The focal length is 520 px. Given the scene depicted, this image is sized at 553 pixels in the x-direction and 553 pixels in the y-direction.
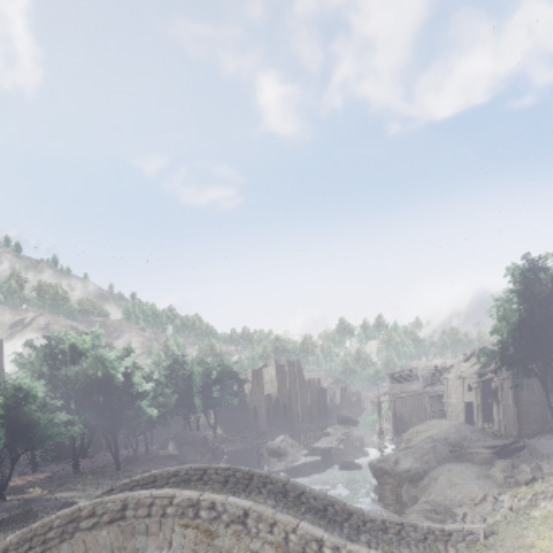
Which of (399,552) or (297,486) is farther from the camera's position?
(297,486)

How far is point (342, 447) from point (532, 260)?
1616 inches

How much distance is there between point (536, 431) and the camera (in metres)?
38.6

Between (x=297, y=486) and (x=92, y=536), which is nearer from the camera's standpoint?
(x=92, y=536)

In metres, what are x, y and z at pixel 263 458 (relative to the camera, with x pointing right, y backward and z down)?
(-1.40, -63.98, 23.29)

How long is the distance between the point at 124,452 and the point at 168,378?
10.5 meters

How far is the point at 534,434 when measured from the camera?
3769cm

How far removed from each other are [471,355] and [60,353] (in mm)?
43643

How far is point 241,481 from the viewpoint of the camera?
18057 millimetres

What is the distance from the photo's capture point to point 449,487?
24.2 meters

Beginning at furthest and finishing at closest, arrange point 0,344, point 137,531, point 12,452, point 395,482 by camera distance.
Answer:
1. point 0,344
2. point 12,452
3. point 395,482
4. point 137,531

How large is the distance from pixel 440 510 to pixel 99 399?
113 feet

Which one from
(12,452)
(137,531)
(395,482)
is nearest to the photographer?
(137,531)

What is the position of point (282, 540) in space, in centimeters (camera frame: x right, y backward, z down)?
(20, -1392, 750)

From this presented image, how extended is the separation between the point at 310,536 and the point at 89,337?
126ft

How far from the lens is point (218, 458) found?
5700 centimetres

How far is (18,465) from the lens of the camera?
204ft

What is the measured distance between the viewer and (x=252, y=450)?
226 feet

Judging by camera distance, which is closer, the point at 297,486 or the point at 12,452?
the point at 297,486

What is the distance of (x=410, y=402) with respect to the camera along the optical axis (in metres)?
71.2

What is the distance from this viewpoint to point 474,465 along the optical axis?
26.8m

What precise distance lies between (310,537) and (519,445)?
21.8 meters

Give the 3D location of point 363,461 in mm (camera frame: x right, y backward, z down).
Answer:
(9388, -52543, 20027)
